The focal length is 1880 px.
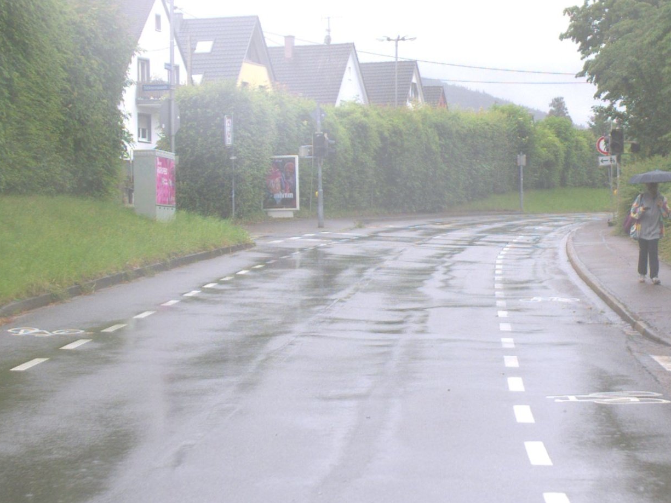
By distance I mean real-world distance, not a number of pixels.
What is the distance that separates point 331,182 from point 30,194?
36.0m

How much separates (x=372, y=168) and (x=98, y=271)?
50880mm

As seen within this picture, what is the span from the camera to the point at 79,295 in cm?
2449

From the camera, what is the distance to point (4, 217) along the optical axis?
29571 mm

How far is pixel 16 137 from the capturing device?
33669 mm

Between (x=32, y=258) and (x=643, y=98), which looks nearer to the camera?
(x=32, y=258)

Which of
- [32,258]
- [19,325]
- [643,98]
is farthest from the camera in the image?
[643,98]

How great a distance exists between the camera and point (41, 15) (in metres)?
34.5

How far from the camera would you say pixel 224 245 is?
37.9 meters

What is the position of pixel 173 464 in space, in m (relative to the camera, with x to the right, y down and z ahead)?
(-0.91, 1.18, 10.51)

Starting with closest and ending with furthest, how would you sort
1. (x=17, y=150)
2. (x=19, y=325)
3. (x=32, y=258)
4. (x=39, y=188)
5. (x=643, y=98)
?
(x=19, y=325) < (x=32, y=258) < (x=17, y=150) < (x=39, y=188) < (x=643, y=98)

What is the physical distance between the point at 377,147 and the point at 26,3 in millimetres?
43422

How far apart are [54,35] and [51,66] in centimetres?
58

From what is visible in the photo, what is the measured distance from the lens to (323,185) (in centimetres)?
7019

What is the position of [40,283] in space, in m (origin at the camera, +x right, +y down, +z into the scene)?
(-3.64, 0.40, 23.26)

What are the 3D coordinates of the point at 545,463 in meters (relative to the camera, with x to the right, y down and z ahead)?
(1.23, 1.23, 10.96)

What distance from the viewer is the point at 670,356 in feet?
58.4

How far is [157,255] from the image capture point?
103 ft

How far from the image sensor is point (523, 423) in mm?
12762

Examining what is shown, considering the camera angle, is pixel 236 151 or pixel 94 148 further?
pixel 236 151

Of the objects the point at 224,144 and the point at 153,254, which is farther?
the point at 224,144

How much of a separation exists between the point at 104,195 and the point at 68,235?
10035mm

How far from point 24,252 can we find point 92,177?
14878mm
